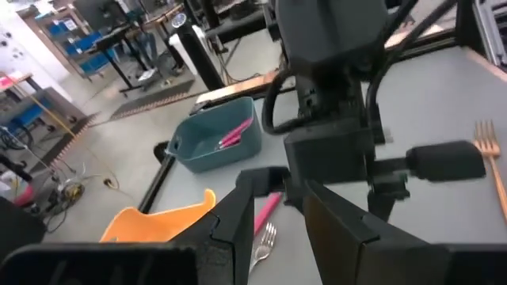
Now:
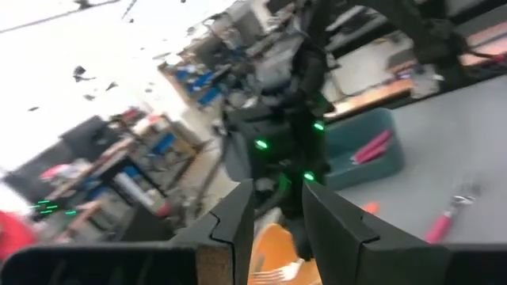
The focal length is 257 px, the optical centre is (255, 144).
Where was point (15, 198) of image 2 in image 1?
out of view
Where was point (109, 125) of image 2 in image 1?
out of view
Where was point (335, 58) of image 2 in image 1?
[222, 42]
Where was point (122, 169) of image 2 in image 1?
out of view
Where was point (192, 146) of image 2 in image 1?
[71, 119]
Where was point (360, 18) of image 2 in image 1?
[247, 6]
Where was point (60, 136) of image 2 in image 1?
out of view
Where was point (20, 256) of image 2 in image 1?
on the gripper
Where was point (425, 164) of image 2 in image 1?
[275, 149]
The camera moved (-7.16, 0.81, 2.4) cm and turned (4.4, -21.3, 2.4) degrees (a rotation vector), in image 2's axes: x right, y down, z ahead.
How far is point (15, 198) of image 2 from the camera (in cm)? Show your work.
Same point in image 1: out of view, so can't triangulate
Depth ≈ 302.2 cm
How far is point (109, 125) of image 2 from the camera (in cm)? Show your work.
Same point in image 1: out of view, so can't triangulate
Depth ≈ 306.0 cm
